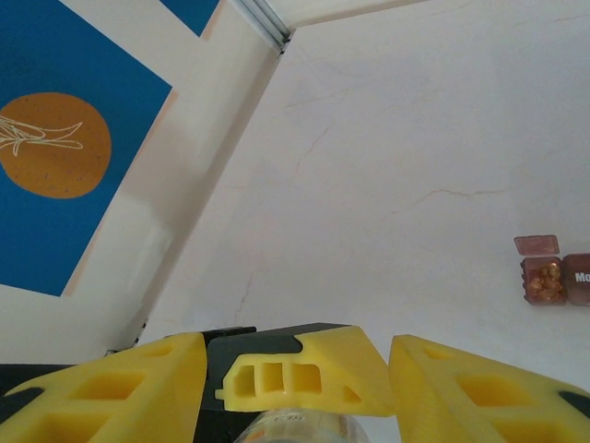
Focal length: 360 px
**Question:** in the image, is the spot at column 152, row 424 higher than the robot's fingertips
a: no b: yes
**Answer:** a

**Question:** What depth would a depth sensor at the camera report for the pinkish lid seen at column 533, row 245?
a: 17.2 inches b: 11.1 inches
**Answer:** b

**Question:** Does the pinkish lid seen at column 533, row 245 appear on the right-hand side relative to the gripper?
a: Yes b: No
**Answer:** a

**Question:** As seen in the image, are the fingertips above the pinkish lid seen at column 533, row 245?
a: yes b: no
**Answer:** b

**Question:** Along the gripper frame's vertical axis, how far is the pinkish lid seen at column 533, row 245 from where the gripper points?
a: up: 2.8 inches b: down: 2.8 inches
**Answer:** b

